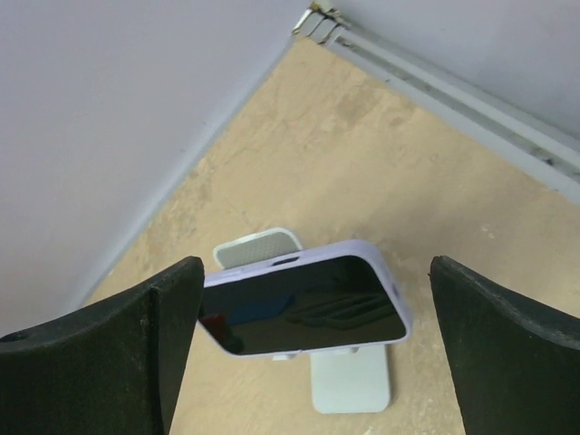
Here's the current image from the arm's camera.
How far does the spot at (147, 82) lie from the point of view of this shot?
Approx. 47.3 cm.
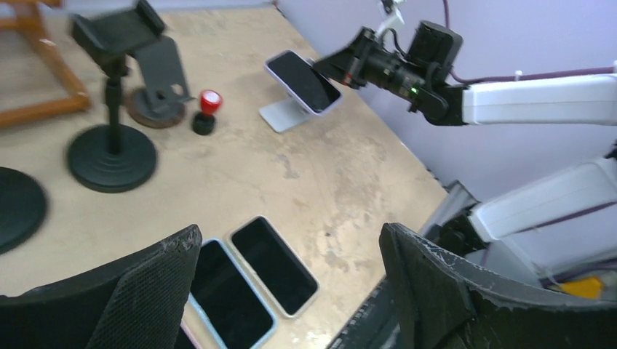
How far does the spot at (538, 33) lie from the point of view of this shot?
Approx. 59.2 cm.
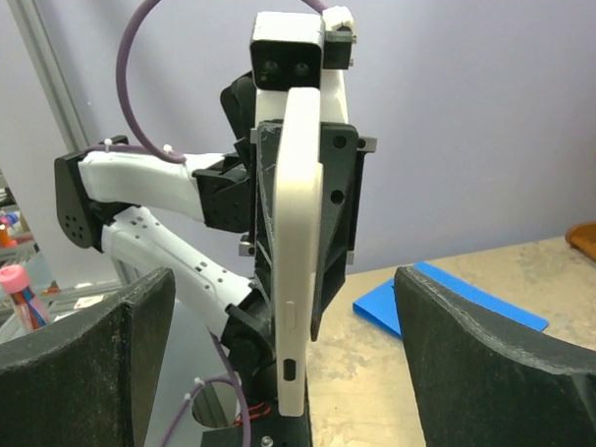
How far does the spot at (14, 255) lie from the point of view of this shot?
Approx. 128.1 cm.
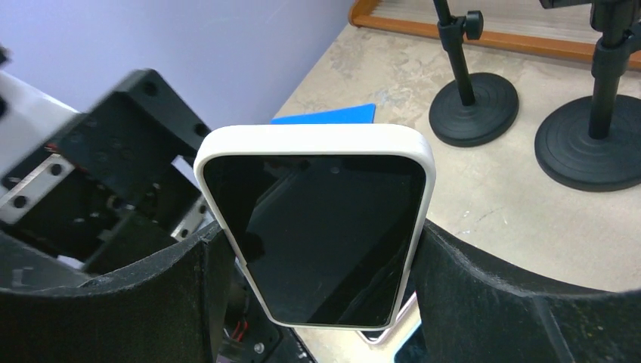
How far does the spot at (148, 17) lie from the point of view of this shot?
Approx. 50.3 cm.
